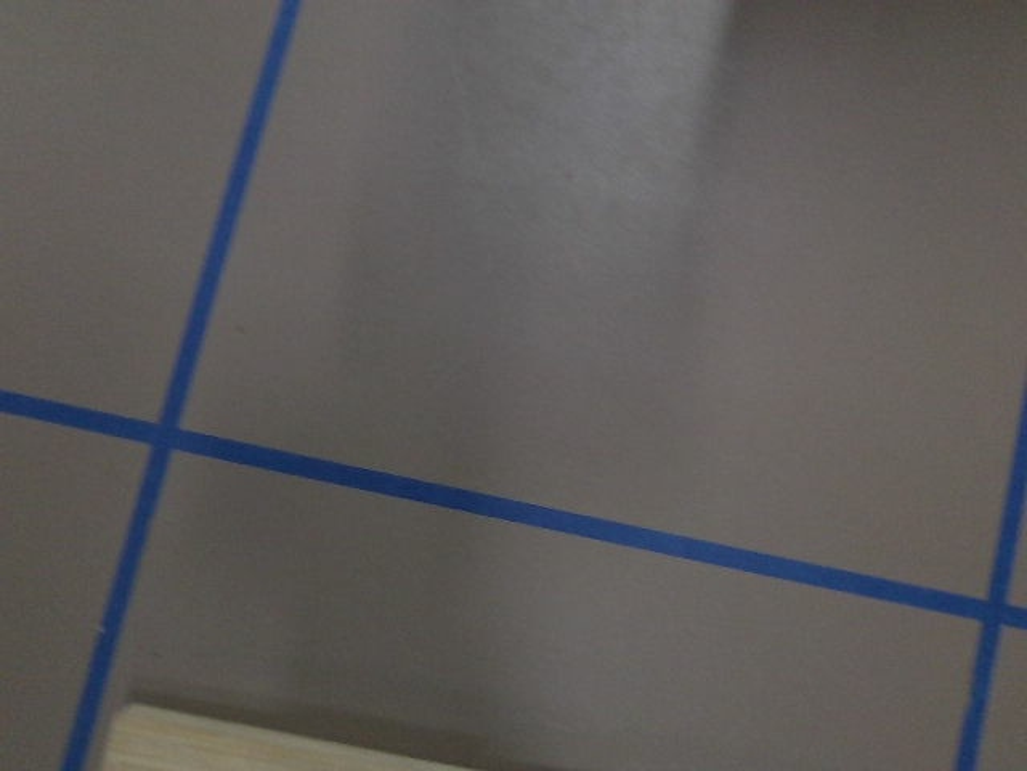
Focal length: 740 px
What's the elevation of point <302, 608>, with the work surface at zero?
It's 0.0 centimeters up.
